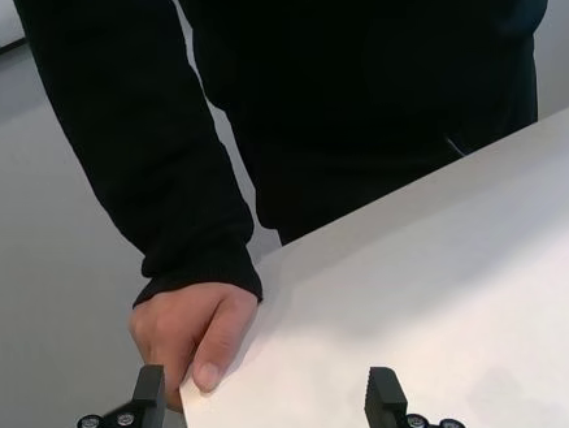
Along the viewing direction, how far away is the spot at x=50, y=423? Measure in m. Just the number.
1.39
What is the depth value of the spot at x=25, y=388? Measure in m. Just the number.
1.32
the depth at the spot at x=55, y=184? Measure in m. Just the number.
1.17
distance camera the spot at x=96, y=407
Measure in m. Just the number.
1.44
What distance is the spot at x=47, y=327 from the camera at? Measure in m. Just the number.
1.29
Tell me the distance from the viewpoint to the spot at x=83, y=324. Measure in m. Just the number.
1.33
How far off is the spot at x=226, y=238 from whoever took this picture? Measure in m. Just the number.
0.35
